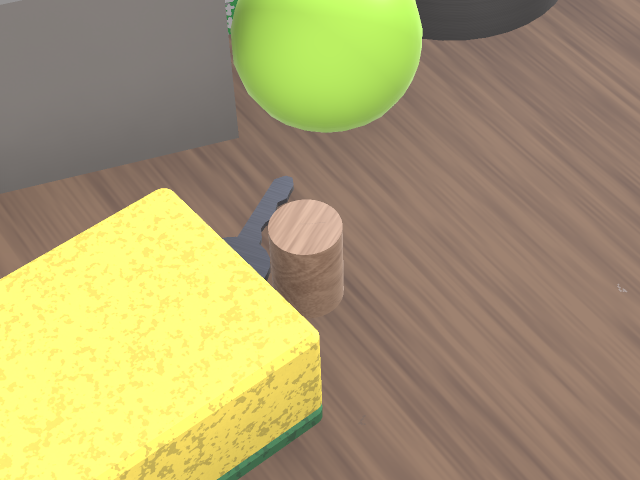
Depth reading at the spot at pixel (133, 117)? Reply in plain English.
About 0.421 m.
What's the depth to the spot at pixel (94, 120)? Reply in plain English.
I'd say 0.416 m.
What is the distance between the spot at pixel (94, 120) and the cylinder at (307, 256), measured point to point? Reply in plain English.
Around 0.096 m.
